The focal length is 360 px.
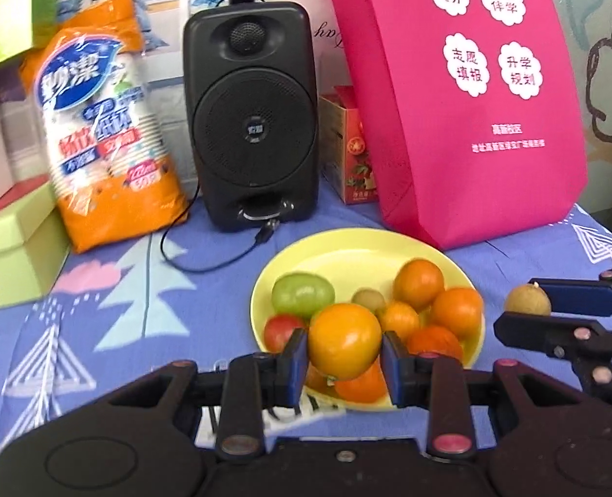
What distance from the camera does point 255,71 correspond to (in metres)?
0.305

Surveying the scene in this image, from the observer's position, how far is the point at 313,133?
0.350 metres

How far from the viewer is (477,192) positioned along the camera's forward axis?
338 mm

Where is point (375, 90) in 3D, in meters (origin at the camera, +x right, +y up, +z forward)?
(0.064, 0.152, 0.319)

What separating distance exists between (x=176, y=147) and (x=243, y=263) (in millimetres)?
204

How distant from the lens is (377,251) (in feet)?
1.137

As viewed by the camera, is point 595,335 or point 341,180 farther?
point 341,180

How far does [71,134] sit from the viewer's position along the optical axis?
0.314 metres

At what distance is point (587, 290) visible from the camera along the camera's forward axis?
0.145 meters

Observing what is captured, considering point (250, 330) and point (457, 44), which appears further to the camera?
point (457, 44)

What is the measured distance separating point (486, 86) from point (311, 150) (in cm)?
20.7

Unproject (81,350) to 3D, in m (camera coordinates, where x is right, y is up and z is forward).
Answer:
(-0.197, -0.086, 0.262)

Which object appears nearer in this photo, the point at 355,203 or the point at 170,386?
the point at 170,386

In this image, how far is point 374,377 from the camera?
21.1 cm

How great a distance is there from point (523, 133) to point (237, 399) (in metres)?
0.419

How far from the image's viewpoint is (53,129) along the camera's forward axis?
30.4cm

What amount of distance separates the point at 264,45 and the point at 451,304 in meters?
0.282
